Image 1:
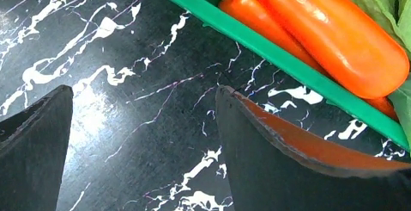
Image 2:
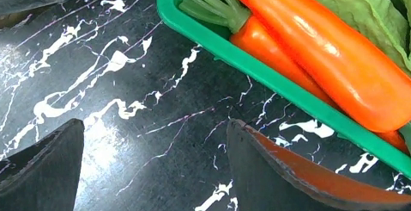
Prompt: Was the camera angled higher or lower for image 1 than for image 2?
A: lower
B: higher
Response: A

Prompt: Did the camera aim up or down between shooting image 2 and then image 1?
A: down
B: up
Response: A

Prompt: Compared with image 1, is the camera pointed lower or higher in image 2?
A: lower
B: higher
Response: B

